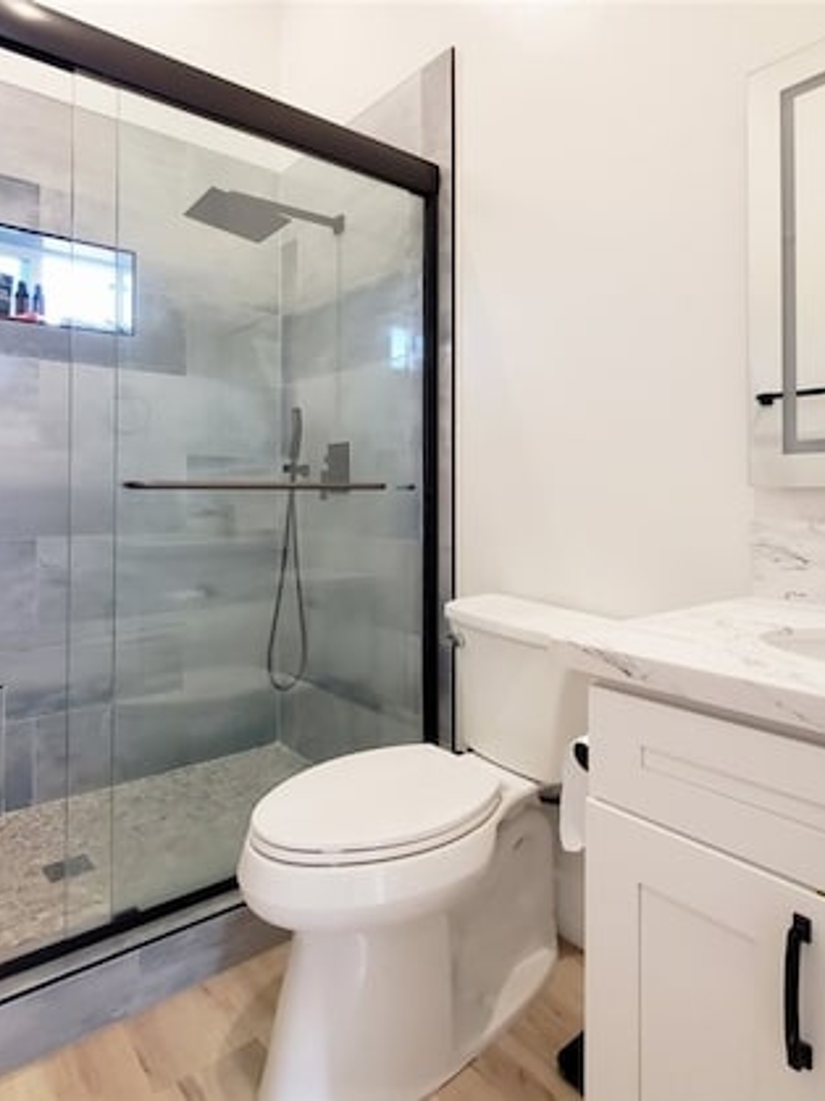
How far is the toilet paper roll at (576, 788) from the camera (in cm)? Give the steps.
Edge pixels: (577, 737), (570, 853)
Physical size ≈ 18.6 cm
Apparent size = √((577 - 570)² + (853 - 737)²) = 116 px
Focal length ≈ 700 px
Distance from the camera = focal length · physical size / apparent size = 700 · 18.6 / 116 = 112.2 cm
